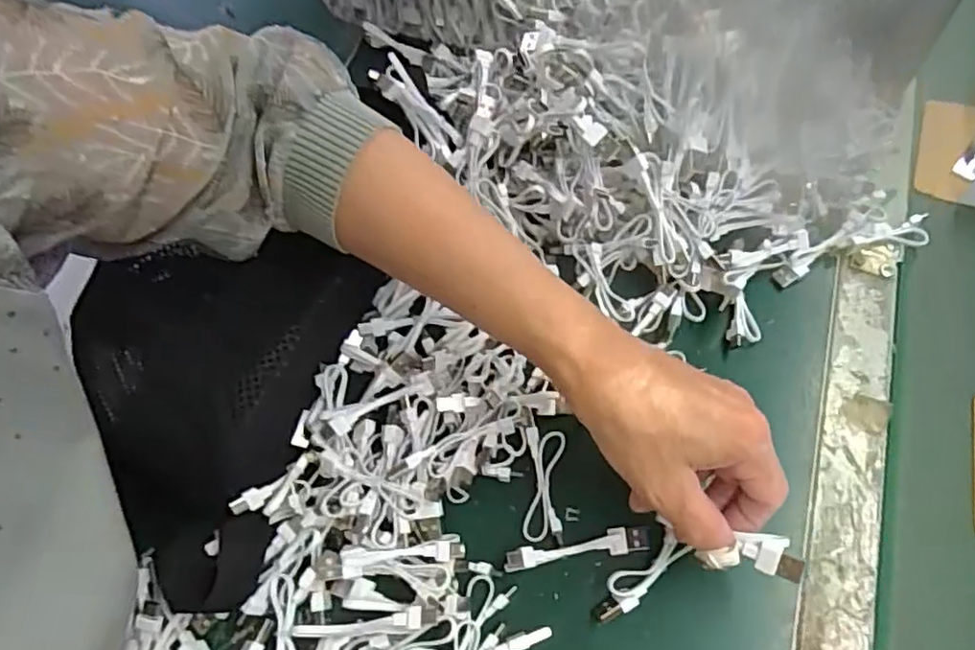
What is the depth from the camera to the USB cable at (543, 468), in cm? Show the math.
Opposite edges: (536, 413), (532, 545)
Actual size parallel to the image plane ≈ 7.6 cm
Apparent size = √((536 − 532)² + (545 − 413)²) = 132 px
Focal length ≈ 650 px
Depth = focal length × actual size ÷ apparent size = 650 × 7.6 ÷ 132 = 37.4 cm
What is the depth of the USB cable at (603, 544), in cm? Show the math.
Opposite edges: (505, 558), (653, 538)
Actual size parallel to the image plane ≈ 8.2 cm
Apparent size = √((653 − 505)² + (558 − 538)²) = 149 px
Depth = focal length × actual size ÷ apparent size = 650 × 8.2 ÷ 149 = 35.8 cm
